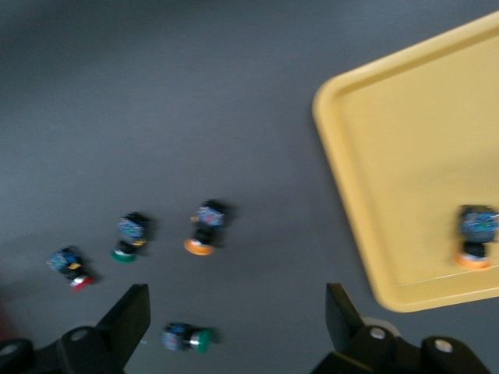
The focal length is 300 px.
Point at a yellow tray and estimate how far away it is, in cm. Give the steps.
Location: (408, 121)
Opposite edges: (406, 49), (406, 311)
Size in pixels = 311 - 49 = 262 px
Physical size ≈ 33.7 cm
Depth = focal length · physical size / size in pixels = 300 · 33.7 / 262 = 38.6 cm
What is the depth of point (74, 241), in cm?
53.0
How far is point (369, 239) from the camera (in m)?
0.397
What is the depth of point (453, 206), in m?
0.390
